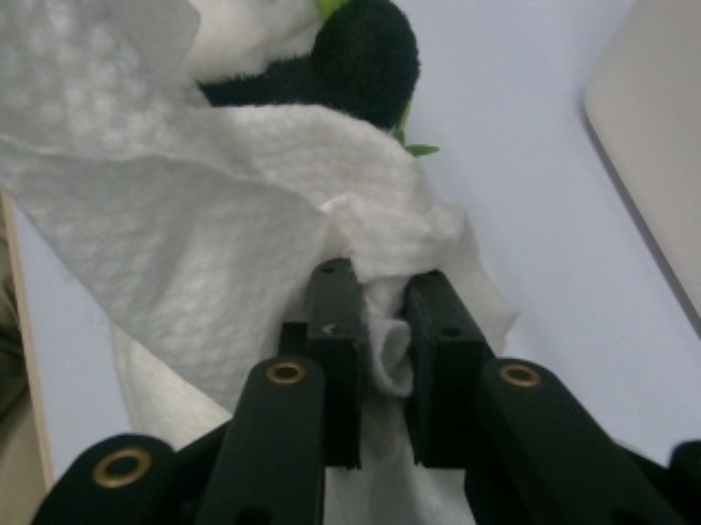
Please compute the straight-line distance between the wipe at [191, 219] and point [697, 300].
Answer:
24.5 cm.
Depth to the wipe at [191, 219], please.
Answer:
8.0 cm.
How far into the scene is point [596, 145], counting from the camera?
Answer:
27.7 cm.
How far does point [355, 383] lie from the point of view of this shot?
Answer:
7.4 cm.
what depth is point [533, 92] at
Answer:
28.9 cm.
